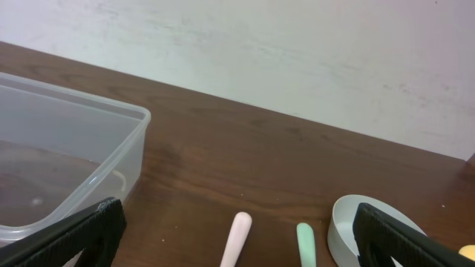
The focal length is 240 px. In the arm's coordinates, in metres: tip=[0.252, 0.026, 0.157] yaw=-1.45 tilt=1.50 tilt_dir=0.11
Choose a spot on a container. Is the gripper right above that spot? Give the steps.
Container: pixel (73, 130)
Where the gripper would land: below the image
Error right in the image ≈ -0.207 m
Error up in the image ≈ 0.219 m
Image right, in the arm's axes = (cos(yaw), sin(yaw)) = (cos(-1.45), sin(-1.45)) = (0.121, -0.993)
Image up, in the arm's axes = (-sin(yaw), cos(yaw)) = (0.993, 0.121)
Move = error right × image right + error up × image up = -0.207 × (0.121, -0.993) + 0.219 × (0.993, 0.121) = (0.192, 0.232) m
Target = tip + move = (0.252, 0.026) + (0.192, 0.232) = (0.444, 0.258) m
Distance to move = √(0.192² + 0.232²) = 0.301 m
Lined up (within 0.02 m)? 0.301 ≥ 0.02, so no
